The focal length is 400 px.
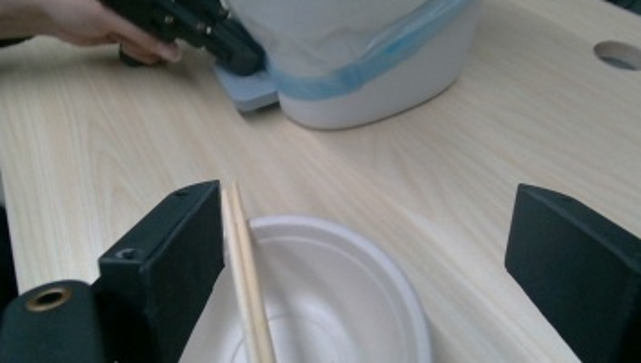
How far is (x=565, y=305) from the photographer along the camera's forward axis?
8.0 cm

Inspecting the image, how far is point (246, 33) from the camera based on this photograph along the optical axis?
310mm

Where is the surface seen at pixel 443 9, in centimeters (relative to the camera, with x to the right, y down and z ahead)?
(7.7, -10.7, 24.2)

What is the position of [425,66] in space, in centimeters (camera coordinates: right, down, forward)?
(7.9, -8.6, 29.1)

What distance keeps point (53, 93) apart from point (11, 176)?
9.8cm

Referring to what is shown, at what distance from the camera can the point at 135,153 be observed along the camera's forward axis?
30.5cm

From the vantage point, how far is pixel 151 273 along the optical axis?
0.215 ft

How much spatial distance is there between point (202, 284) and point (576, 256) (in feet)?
0.25

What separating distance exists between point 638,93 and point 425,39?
0.22 m

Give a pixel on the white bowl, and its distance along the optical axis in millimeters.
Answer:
(333, 311), 218 millimeters

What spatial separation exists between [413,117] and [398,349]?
19.7 centimetres

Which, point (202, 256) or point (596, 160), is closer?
point (202, 256)

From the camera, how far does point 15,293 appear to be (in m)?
0.30

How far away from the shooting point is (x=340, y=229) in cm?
20.3

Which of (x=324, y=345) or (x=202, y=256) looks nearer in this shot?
(x=202, y=256)

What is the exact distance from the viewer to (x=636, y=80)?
13.51 inches

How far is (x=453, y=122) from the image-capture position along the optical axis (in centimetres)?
31.5

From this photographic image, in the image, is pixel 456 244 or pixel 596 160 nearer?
pixel 456 244
